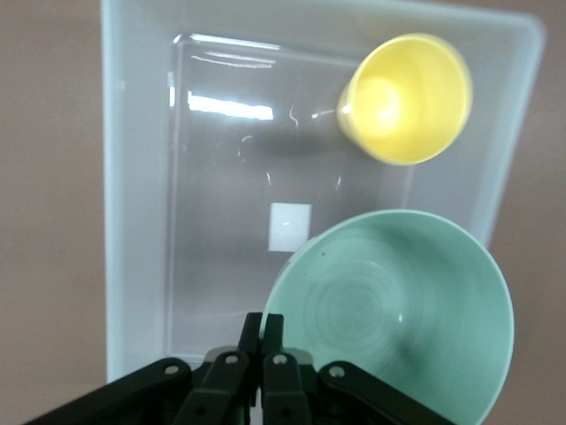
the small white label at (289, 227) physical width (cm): 3.7
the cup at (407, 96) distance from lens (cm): 28.0
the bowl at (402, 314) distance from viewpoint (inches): 8.1
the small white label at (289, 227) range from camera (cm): 31.7
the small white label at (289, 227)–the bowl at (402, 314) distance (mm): 138
